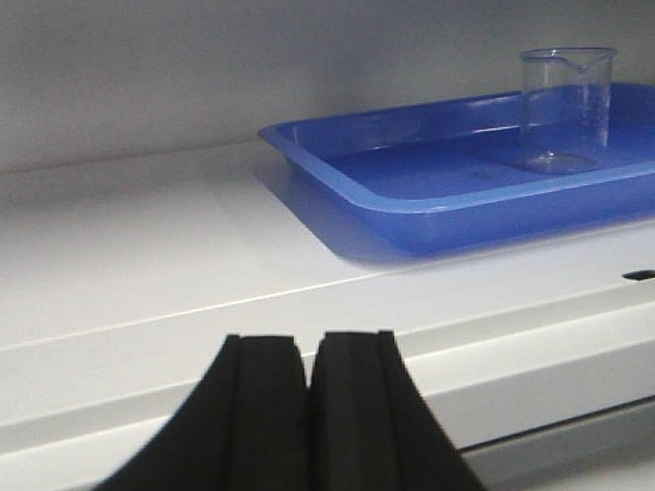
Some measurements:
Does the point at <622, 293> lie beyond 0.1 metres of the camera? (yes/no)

Yes

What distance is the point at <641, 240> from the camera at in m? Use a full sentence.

Measured from the camera, the point at <641, 240> is 0.317 metres away.

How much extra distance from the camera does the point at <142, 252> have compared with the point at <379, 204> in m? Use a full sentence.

With the point at <379, 204> set to zero depth, the point at <142, 252> sits at 0.058 metres.

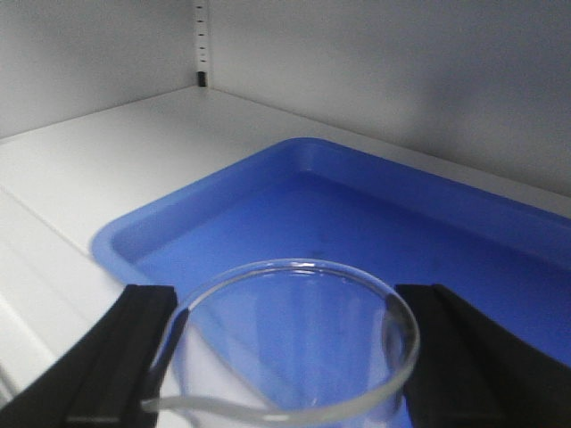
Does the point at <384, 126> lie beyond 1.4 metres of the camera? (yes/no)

No

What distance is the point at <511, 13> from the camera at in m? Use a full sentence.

Measured from the camera, the point at <511, 13> is 0.419 metres away.

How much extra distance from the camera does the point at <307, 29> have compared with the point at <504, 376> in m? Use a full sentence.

With the point at <504, 376> set to zero depth, the point at <307, 29> sits at 0.499 metres.

